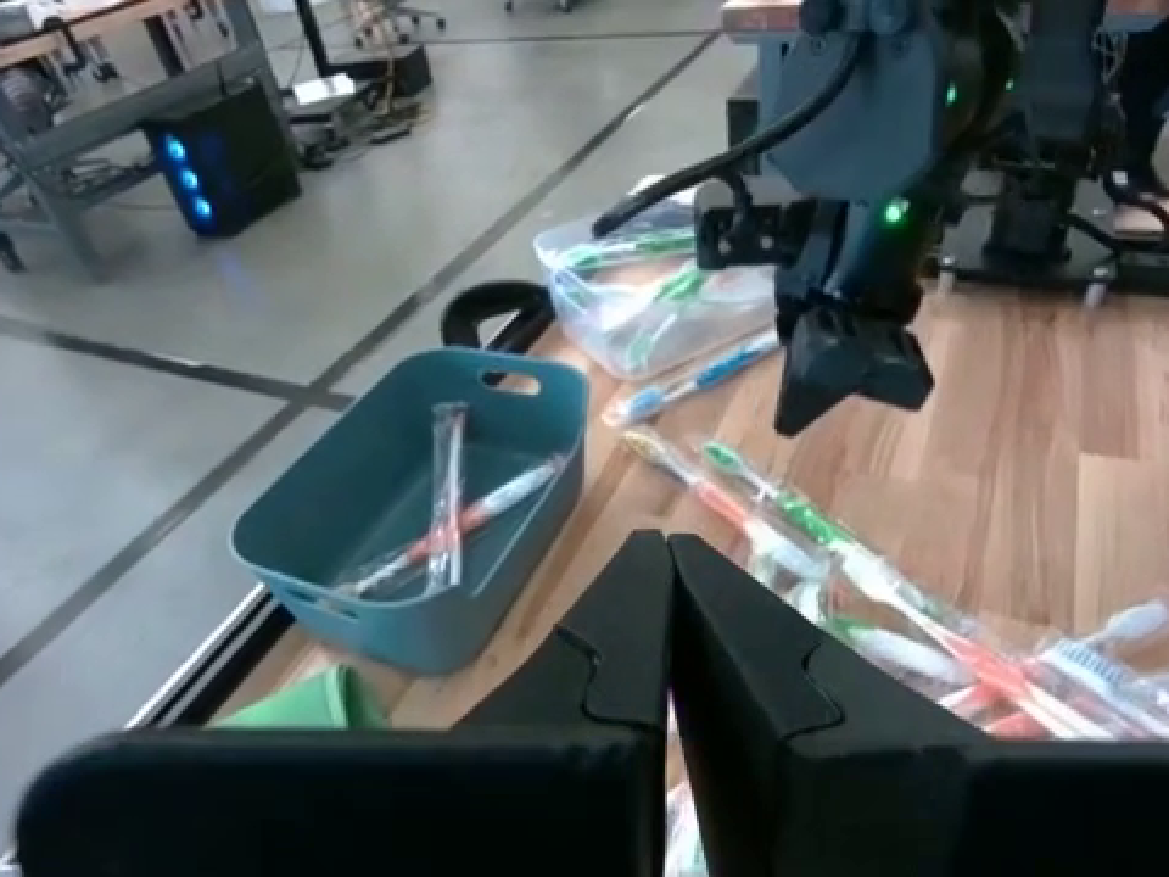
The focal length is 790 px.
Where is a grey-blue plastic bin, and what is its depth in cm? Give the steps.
Position in the image: (339, 512)
Edge pixels: (311, 633), (573, 371)
Span in pixels = √((573 - 311)² + (633 - 371)²) = 371 px
Real span ≈ 21.6 cm
Distance = focal length × real span / span in pixels = 790 × 21.6 / 371 = 46.0 cm
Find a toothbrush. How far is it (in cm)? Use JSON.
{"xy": [768, 544], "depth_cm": 46.0}
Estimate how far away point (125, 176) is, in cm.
324.3
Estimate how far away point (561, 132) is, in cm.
370.8
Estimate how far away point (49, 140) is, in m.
2.837
